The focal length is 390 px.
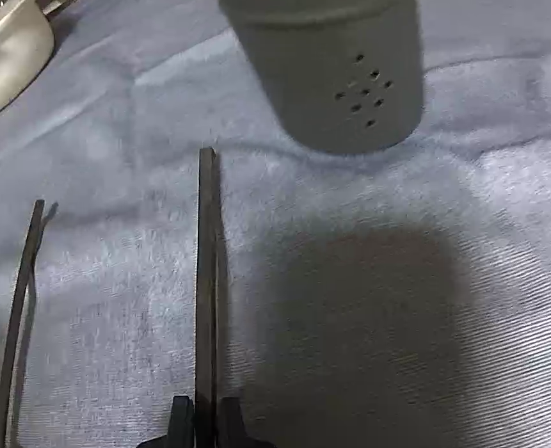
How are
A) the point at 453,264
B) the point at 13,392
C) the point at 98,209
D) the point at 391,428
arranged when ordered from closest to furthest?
the point at 391,428
the point at 453,264
the point at 13,392
the point at 98,209

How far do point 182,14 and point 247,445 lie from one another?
1.095ft

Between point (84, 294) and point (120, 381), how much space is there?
0.166 feet

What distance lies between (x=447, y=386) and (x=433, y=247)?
1.94 inches

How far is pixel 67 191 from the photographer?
218mm

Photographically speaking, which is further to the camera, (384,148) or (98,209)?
(98,209)

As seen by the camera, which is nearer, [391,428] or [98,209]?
[391,428]

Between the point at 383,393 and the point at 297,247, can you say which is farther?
the point at 297,247

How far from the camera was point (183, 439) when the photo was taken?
8.9 cm

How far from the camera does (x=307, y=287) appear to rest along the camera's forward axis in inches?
5.57

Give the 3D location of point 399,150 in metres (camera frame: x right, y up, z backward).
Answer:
(0.053, 0.033, -0.162)

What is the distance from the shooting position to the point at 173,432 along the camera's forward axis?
0.299 feet

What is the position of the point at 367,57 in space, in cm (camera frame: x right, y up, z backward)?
(3.4, 5.9, -12.8)

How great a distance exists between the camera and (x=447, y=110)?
16.8 centimetres

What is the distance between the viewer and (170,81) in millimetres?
244

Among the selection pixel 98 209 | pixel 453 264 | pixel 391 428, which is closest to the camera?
pixel 391 428

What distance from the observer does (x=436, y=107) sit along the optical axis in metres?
0.171

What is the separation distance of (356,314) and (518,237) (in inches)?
2.79

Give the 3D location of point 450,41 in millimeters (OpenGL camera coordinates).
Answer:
(104, 109, -196)

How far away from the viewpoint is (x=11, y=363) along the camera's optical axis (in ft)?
0.527

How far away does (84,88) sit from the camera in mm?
290

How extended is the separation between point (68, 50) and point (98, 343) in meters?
0.362

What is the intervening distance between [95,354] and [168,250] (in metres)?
0.056
